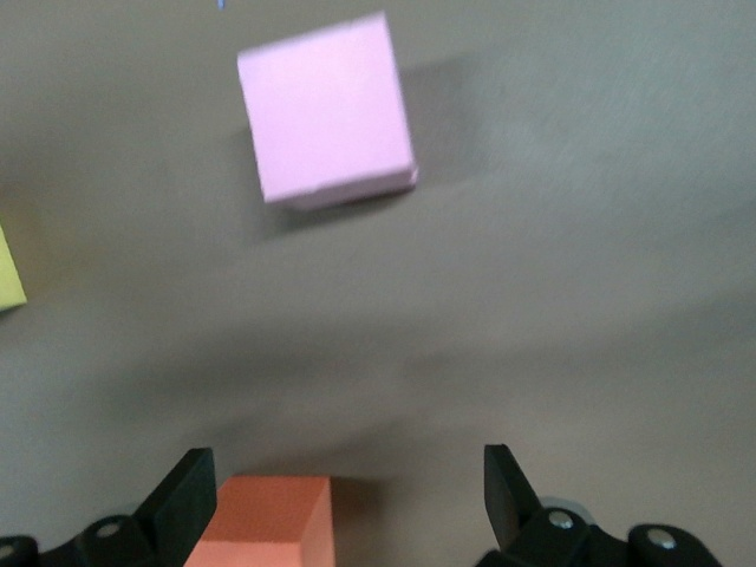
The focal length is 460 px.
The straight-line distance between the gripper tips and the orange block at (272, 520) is 3.8 inches.
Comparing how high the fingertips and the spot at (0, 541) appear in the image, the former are higher.
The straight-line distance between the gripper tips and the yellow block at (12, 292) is 9.4 inches.
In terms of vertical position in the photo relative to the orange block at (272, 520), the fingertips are further up.
